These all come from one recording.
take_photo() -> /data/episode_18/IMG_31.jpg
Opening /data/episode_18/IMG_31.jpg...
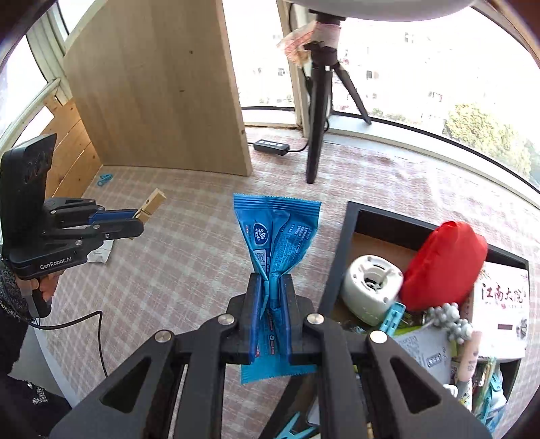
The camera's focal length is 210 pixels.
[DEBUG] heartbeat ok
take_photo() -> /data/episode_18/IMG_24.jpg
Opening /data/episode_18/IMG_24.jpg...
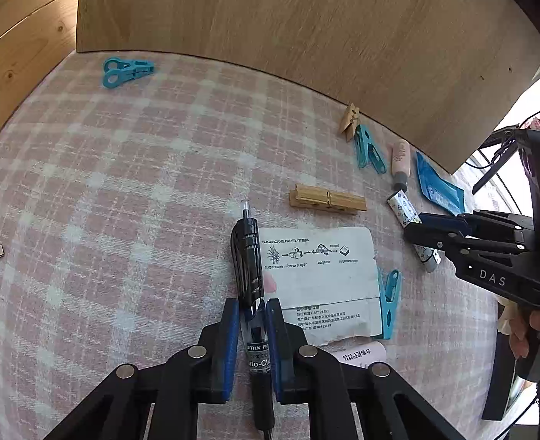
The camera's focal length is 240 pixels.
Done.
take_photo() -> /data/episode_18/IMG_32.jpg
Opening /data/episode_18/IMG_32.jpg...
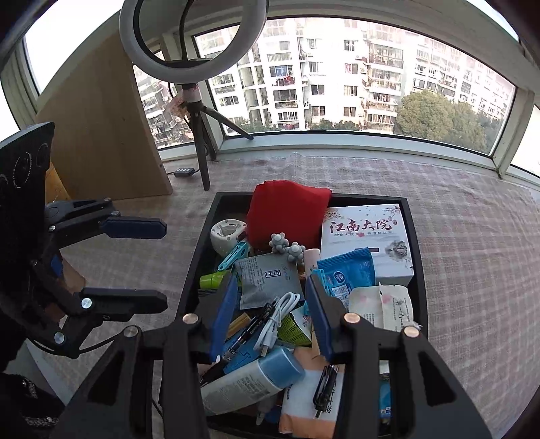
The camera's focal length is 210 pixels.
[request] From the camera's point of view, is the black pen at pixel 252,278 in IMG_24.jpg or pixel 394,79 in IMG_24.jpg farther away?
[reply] pixel 394,79 in IMG_24.jpg
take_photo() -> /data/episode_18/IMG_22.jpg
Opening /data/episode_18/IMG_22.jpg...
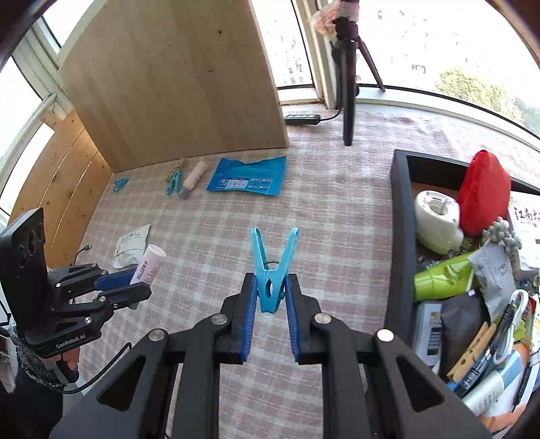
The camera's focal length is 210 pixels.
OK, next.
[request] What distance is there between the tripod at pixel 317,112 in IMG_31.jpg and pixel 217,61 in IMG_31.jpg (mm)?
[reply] 138
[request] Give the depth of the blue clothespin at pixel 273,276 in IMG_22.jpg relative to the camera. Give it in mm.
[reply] 116
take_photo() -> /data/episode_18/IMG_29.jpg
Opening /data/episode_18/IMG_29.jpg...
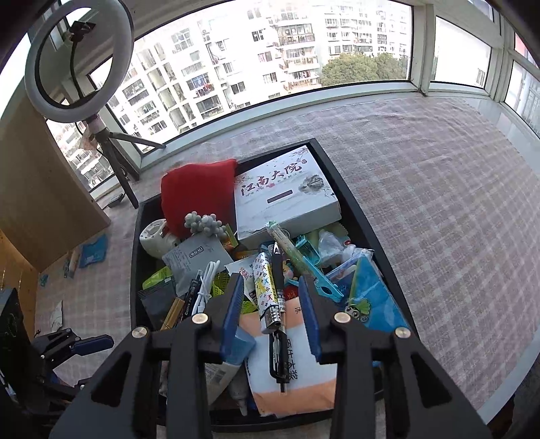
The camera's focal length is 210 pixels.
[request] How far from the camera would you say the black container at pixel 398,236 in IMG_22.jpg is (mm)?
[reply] 182
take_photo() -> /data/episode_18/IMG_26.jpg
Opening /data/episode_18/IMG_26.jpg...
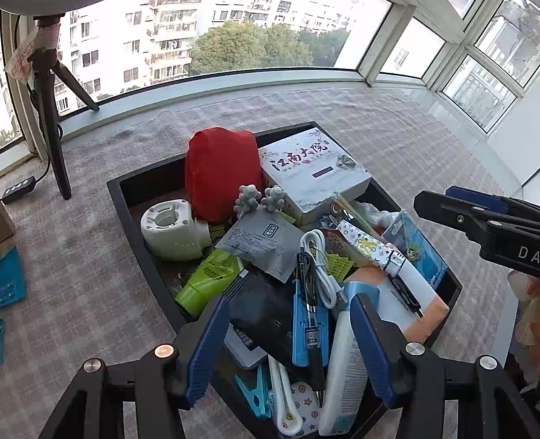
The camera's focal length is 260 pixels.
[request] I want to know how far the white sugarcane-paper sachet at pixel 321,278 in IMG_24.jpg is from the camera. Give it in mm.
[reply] 135
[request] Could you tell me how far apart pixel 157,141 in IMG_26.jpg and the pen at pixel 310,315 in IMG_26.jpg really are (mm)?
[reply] 321
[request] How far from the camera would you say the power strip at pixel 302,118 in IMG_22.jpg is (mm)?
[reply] 312
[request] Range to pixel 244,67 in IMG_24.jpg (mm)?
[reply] 211
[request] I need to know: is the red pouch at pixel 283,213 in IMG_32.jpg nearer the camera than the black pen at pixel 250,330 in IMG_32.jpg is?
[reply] Nope
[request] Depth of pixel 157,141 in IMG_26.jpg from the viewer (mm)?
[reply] 356
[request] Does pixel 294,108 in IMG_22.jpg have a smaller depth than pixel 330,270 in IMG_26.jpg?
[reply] Nope
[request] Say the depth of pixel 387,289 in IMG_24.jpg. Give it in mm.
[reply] 159
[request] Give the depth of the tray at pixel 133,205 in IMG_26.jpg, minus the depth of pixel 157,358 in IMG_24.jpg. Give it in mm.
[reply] 184
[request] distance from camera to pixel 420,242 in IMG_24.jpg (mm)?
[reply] 172
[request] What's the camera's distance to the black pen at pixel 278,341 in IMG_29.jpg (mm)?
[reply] 151
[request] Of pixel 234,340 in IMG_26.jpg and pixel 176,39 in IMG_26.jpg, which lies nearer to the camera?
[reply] pixel 234,340 in IMG_26.jpg
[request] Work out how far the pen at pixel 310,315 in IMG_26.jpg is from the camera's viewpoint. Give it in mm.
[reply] 203
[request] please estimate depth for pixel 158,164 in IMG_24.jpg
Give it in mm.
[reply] 141
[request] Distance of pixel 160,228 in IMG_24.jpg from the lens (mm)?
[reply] 126
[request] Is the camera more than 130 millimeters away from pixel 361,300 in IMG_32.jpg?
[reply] Yep
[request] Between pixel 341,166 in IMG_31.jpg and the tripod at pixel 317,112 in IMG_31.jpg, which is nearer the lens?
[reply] tripod at pixel 317,112 in IMG_31.jpg
